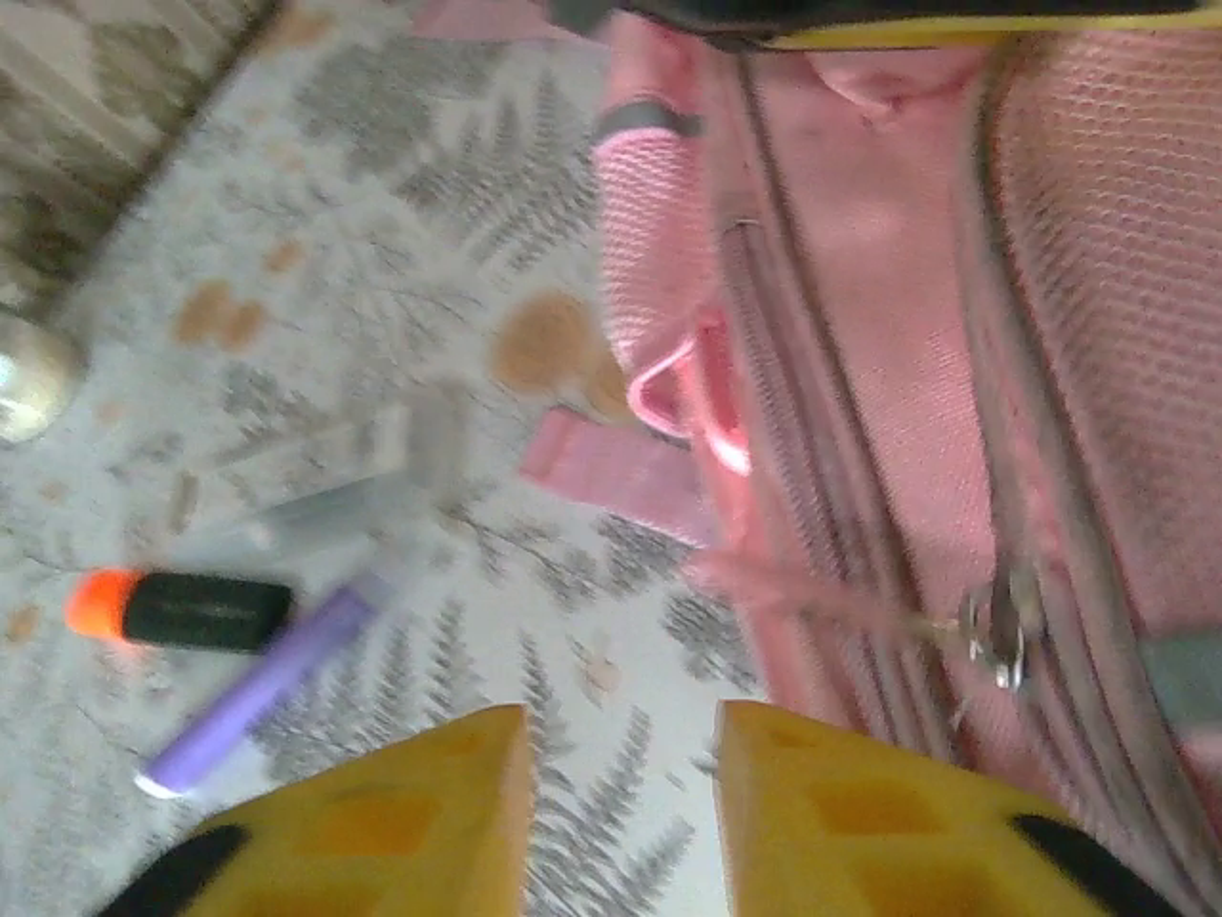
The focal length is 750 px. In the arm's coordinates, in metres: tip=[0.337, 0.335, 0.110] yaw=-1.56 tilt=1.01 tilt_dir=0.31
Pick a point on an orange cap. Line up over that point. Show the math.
Orange cap: at (104, 604)
Going straight down, the gripper lands at: (801, 794)
Gap right in the image ≈ -0.250 m
Gap up in the image ≈ 0.077 m
Image right, in the arm's axes = (cos(yaw), sin(yaw)) = (cos(-1.56), sin(-1.56)) = (0.011, -1.000)
Image up, in the arm's axes = (-sin(yaw), cos(yaw)) = (1.000, 0.011)
Move = gap right × image right + gap up × image up = -0.250 × (0.011, -1.000) + 0.077 × (1.000, 0.011) = (0.074, 0.251) m
New position = tip + move = (0.337, 0.335) + (0.074, 0.251) = (0.411, 0.586) m
Length of the move = √(0.074² + 0.251²) = 0.262 m
Lined up to begin with (within 0.02 m)? 0.262 ≥ 0.02, so no
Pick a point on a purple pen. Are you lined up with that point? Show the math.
Purple pen: at (270, 694)
Going straight down, the gripper lands at: (801, 794)
Gap right in the image ≈ -0.164 m
Gap up in the image ≈ 0.037 m
Image right, in the arm's axes = (cos(yaw), sin(yaw)) = (cos(-1.56), sin(-1.56)) = (0.011, -1.000)
Image up, in the arm's axes = (-sin(yaw), cos(yaw)) = (1.000, 0.011)
Move = gap right × image right + gap up × image up = -0.164 × (0.011, -1.000) + 0.037 × (1.000, 0.011) = (0.035, 0.164) m
New position = tip + move = (0.337, 0.335) + (0.035, 0.164) = (0.372, 0.499) m
Length of the move = √(0.035² + 0.164²) = 0.168 m
Lined up (within 0.02 m)? 0.168 ≥ 0.02, so no
